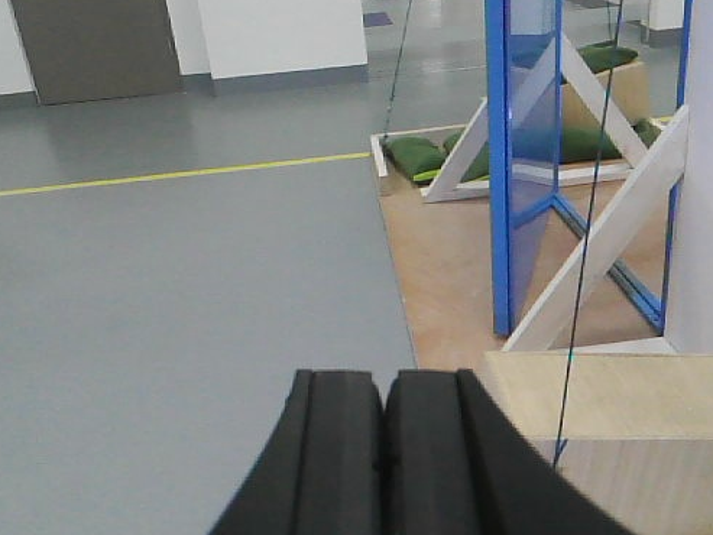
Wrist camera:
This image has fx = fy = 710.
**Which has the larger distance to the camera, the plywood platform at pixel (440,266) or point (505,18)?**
The plywood platform at pixel (440,266)

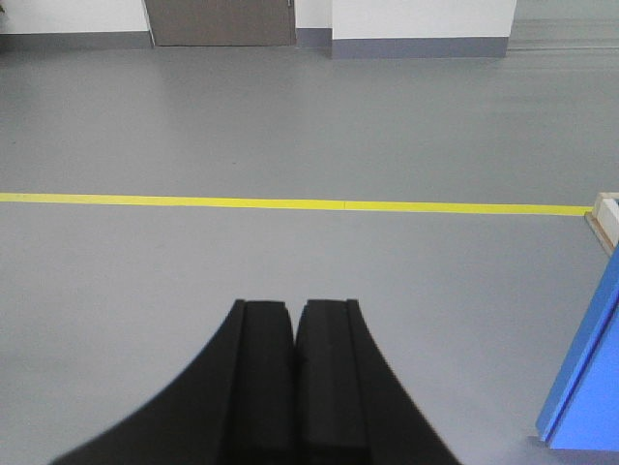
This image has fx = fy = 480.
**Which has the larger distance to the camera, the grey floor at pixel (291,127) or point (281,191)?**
The grey floor at pixel (291,127)

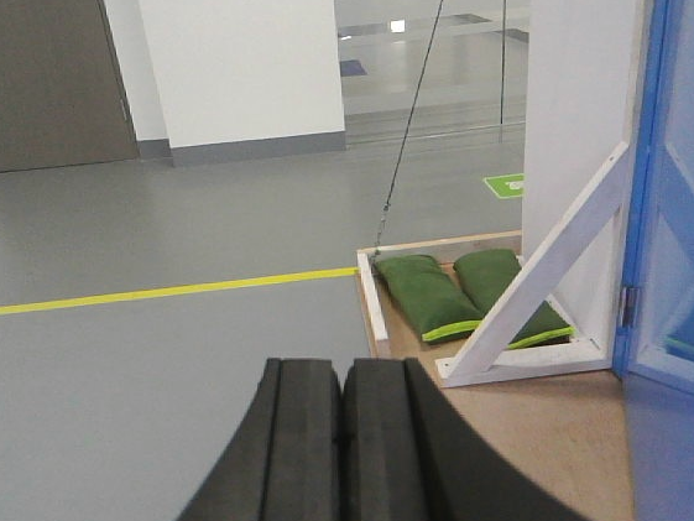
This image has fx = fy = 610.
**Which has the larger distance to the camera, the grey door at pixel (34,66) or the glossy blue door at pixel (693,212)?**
The grey door

